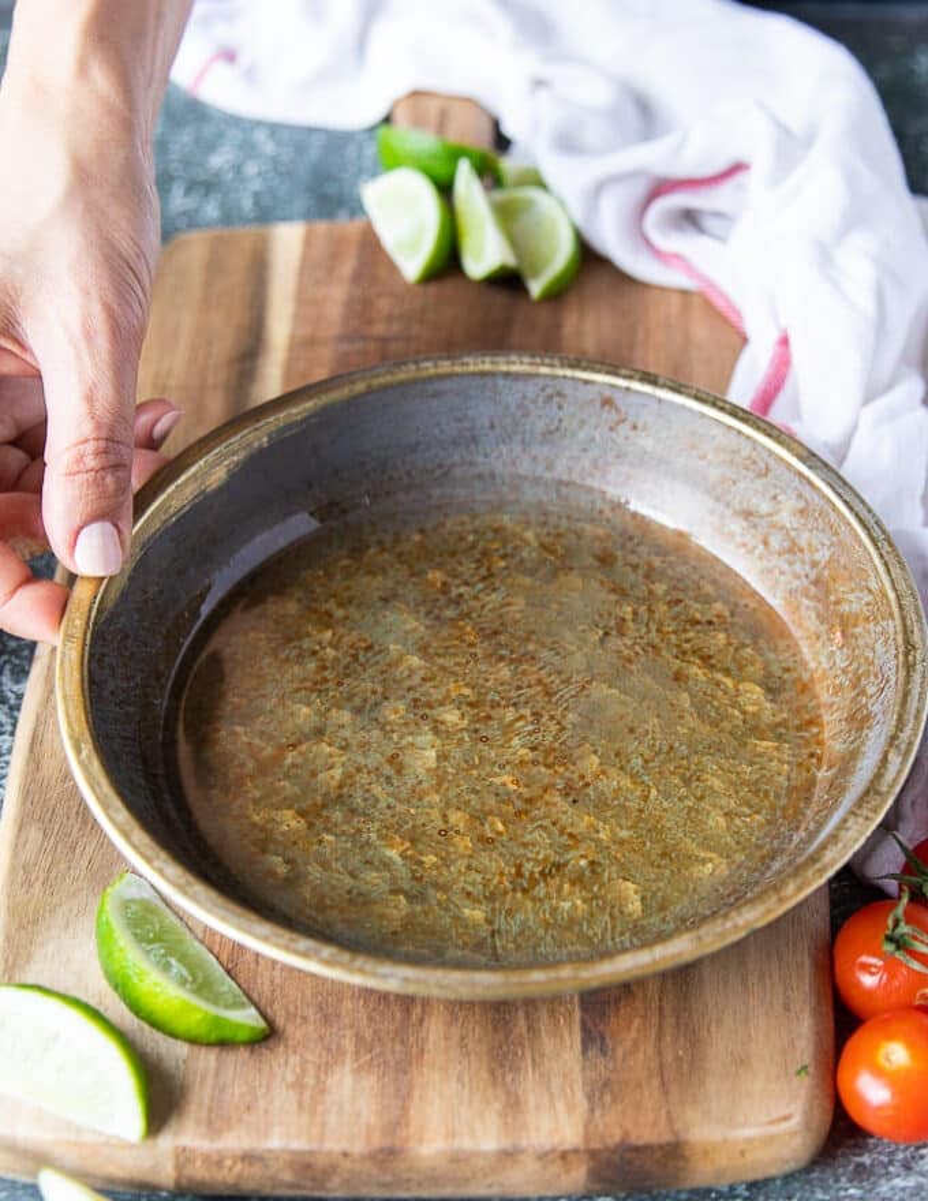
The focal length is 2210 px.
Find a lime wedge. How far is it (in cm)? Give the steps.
Position in the image: (168, 969)
Edge pixels: (100, 898), (238, 1042)
Apparent span = √((238 − 100)² + (1042 − 898)²) = 199 px
True span ≈ 5.0 cm
Distance from the camera = focal length × true span / apparent span = 2210 × 5.0 / 199 = 55.5 cm
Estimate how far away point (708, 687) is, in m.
0.616
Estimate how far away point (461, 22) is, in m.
0.787
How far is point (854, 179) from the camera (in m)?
0.710
